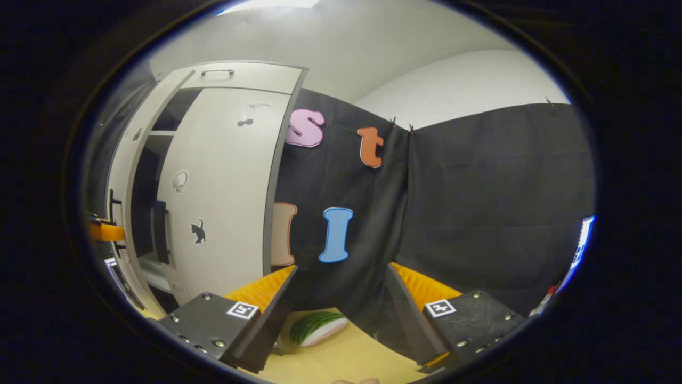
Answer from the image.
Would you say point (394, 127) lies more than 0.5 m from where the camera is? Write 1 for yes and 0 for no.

1

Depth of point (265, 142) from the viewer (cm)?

32.2

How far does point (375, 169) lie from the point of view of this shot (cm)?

91.8

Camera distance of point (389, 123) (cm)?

100.9

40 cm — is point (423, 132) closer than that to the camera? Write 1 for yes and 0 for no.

0

